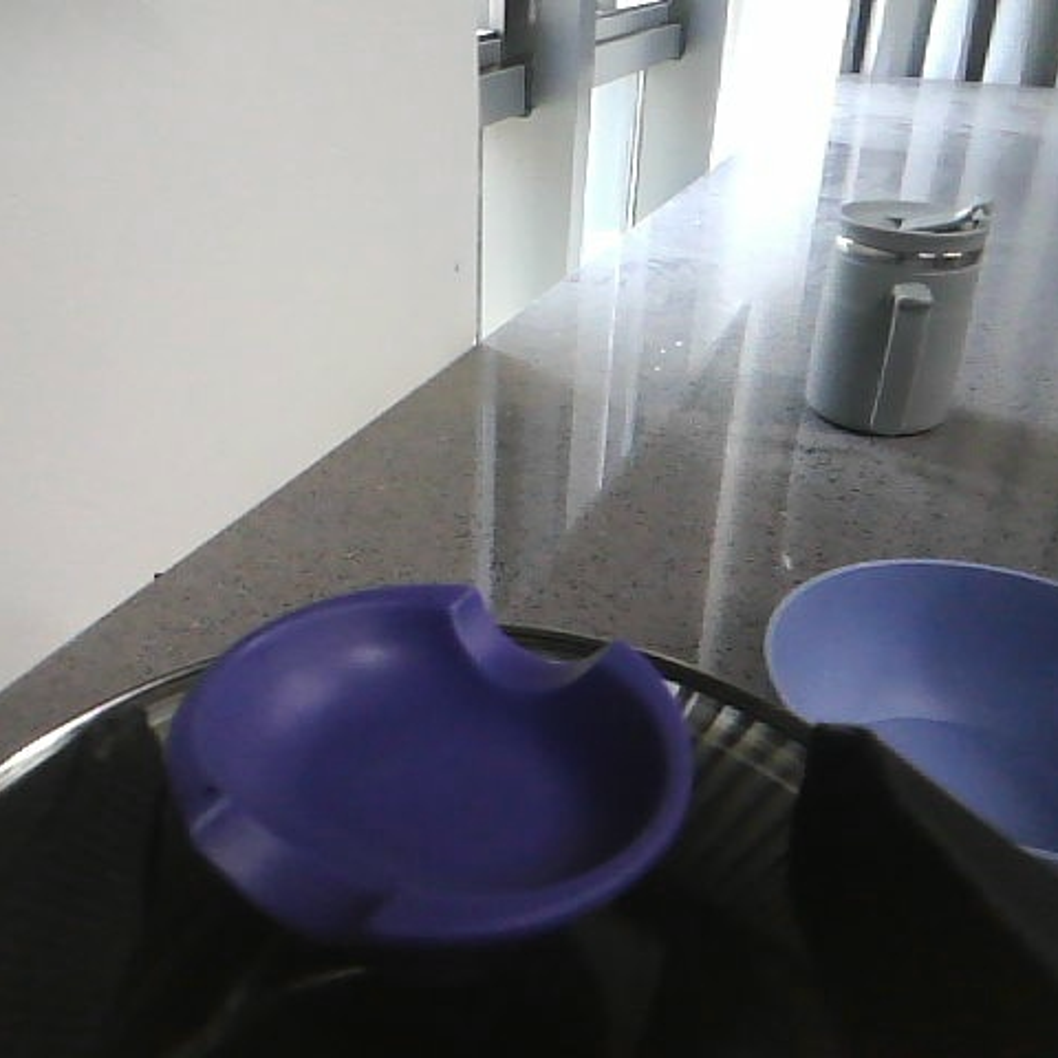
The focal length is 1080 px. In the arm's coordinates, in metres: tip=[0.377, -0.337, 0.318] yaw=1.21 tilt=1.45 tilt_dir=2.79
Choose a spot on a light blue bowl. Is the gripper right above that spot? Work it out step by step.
Light blue bowl: at (1041, 699)
Where the gripper would land: (487, 859)
Error right in the picture ≈ 0.199 m
Error up in the picture ≈ 0.227 m
Picture right, in the arm's axes = (cos(yaw), sin(yaw)) = (cos(1.21), sin(1.21)) = (0.353, 0.936)
Picture up, in the arm's axes = (-sin(yaw), cos(yaw)) = (-0.936, 0.353)
Move = error right × picture right + error up × picture up = 0.199 × (0.353, 0.936) + 0.227 × (-0.936, 0.353) = (-0.142, 0.266) m
New position = tip + move = (0.377, -0.337) + (-0.142, 0.266) = (0.235, -0.071) m
Length of the move = √((-0.142)² + 0.266²) = 0.302 m
Lined up (within 0.02 m)? 0.302 ≥ 0.02, so no
